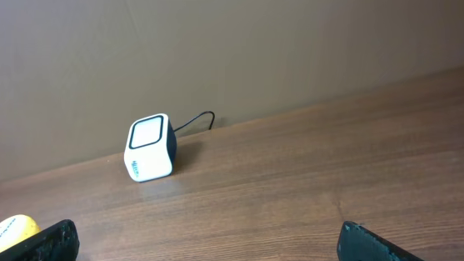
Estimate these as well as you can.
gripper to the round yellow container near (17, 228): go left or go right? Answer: Left!
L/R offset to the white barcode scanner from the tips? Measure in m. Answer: It's 0.108 m left.
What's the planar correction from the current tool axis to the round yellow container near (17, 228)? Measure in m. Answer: Go 0.242 m left and 0.177 m down.
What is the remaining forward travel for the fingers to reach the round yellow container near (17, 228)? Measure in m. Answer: 0.184 m or so.
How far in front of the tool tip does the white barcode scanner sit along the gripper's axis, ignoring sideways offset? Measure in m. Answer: Looks like 0.385 m.
